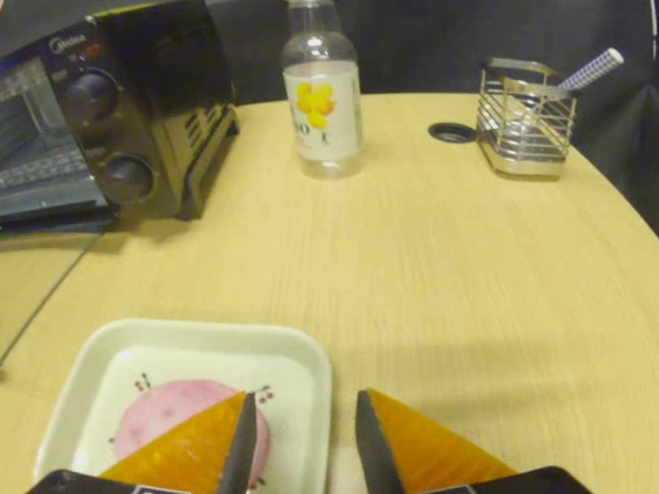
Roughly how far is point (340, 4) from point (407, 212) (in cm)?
45.6

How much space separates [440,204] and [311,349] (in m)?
0.181

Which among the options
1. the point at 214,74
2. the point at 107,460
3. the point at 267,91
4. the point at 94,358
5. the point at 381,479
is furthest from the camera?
the point at 267,91

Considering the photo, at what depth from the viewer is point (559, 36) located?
490 mm

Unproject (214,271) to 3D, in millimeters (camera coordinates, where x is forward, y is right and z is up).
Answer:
(257, -82, -20)

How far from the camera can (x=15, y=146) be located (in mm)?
368

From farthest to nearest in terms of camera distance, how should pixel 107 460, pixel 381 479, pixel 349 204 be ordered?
pixel 349 204
pixel 107 460
pixel 381 479

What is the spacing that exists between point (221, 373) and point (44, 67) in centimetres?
26.0

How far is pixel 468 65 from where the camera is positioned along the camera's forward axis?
1.846ft

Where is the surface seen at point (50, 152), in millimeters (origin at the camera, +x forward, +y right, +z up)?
(384, -370, 147)

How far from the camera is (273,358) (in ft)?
0.638

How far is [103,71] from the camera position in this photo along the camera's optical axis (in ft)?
0.610

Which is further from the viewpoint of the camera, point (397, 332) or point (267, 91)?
point (267, 91)

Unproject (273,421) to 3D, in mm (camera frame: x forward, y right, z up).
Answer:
(166, -26, -98)

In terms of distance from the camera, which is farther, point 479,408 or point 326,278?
point 326,278

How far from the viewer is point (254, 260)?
0.264 meters

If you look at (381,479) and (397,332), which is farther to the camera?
(397,332)

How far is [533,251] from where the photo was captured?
24.8cm

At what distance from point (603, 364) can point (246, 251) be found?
260mm

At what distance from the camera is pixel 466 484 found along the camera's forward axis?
0.244 feet

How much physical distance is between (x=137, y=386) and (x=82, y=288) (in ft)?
0.411

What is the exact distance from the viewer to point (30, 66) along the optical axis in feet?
0.564

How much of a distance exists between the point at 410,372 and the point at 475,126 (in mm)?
355
